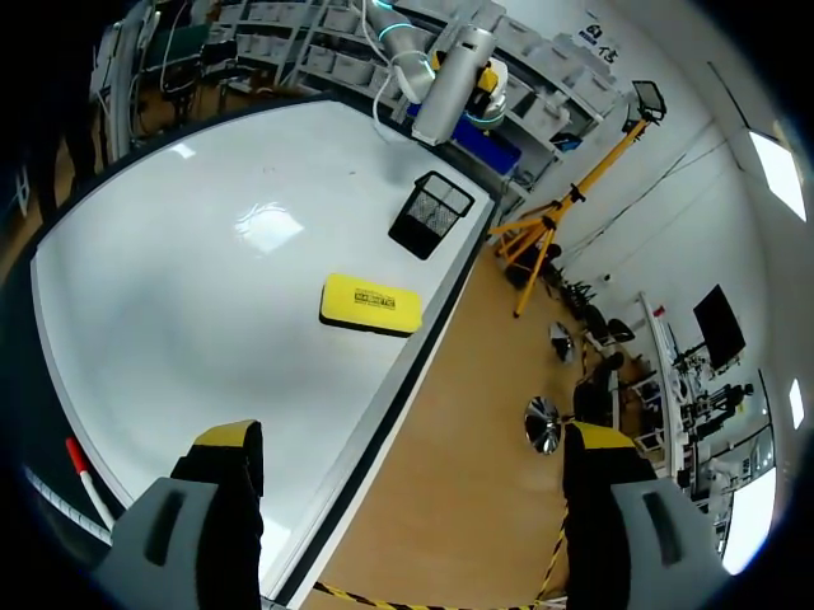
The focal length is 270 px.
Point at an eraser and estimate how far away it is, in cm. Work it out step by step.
Position in the image: (369, 305)
Edge pixels: (322, 296), (421, 314)
Apparent size = √((421 − 322)² + (314 − 296)²) = 101 px
Real size ≈ 10.9 cm
Distance from the camera = focal length × real size / apparent size = 270 × 10.9 / 101 = 29.1 cm
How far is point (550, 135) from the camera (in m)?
1.349
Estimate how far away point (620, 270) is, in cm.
211.5
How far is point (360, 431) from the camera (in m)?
0.231
